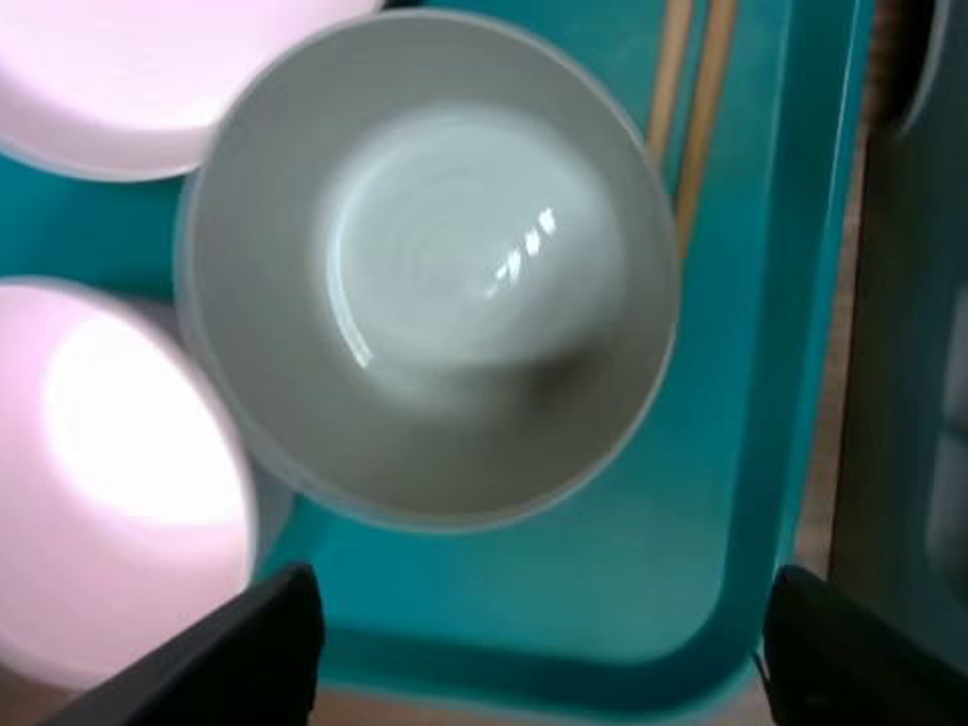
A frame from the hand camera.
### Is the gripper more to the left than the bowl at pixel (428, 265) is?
No

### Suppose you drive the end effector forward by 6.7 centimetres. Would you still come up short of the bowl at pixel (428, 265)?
Yes

